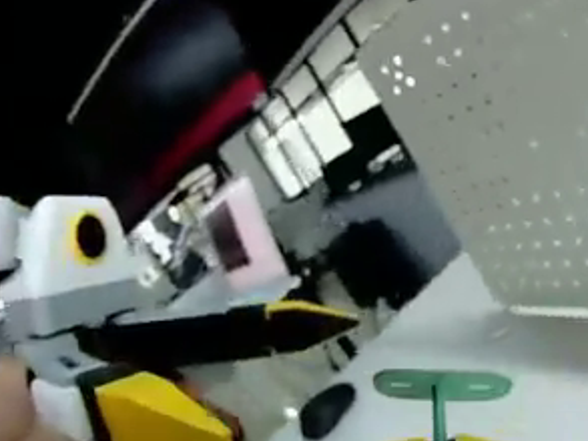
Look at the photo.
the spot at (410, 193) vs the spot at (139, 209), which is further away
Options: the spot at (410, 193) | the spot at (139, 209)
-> the spot at (410, 193)
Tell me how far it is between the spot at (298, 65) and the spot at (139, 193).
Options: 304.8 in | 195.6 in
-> 195.6 in
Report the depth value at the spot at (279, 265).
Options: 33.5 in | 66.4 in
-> 33.5 in
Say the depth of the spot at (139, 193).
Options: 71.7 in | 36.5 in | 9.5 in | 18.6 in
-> 36.5 in
